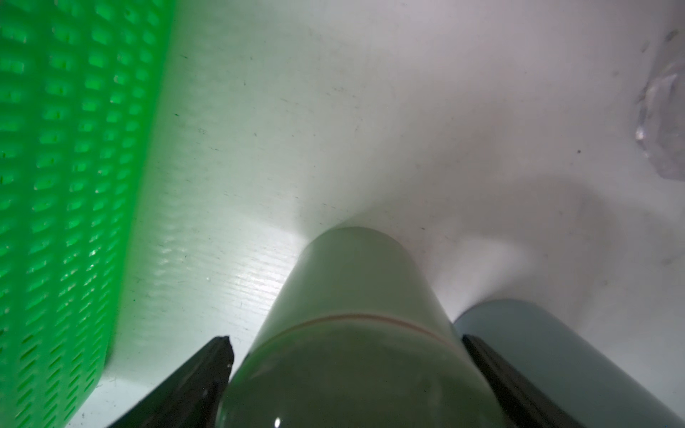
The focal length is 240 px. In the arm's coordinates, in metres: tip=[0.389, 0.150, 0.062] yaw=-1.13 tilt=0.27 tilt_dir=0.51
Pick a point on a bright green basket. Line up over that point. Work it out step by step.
Bright green basket: at (82, 51)
Spot straight below the gripper: (346, 284)
Error right in the image ≈ -0.090 m
Error up in the image ≈ 0.101 m
Image right, in the arm's axes = (cos(yaw), sin(yaw)) = (cos(-1.13), sin(-1.13)) = (0.427, -0.904)
Image up, in the arm's axes = (-sin(yaw), cos(yaw)) = (0.904, 0.427)
Move = error right * image right + error up * image up = -0.090 * (0.427, -0.904) + 0.101 * (0.904, 0.427) = (0.053, 0.124) m
New position = tip + move = (0.389, 0.150) + (0.053, 0.124) = (0.442, 0.274) m
Length of the move = sqrt(0.053^2 + 0.124^2) = 0.135 m
Lined up to begin with (within 0.02 m)? 0.135 >= 0.02, so no
